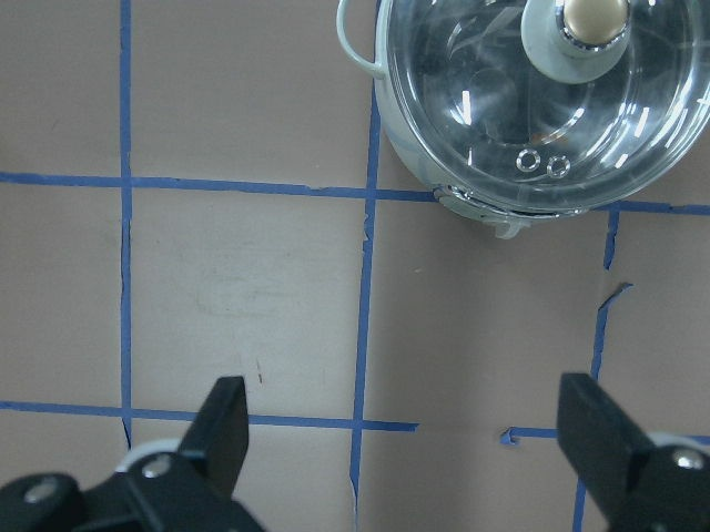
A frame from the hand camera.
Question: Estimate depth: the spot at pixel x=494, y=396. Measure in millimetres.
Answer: 511mm

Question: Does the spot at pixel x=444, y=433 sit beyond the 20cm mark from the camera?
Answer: yes

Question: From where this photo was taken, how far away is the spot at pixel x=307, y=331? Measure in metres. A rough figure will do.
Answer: 0.50m

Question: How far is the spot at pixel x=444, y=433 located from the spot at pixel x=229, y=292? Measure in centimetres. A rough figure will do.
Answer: 25cm

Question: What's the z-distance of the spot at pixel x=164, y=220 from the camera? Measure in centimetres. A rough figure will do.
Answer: 49cm

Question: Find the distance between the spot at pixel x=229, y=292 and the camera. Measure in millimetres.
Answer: 495mm

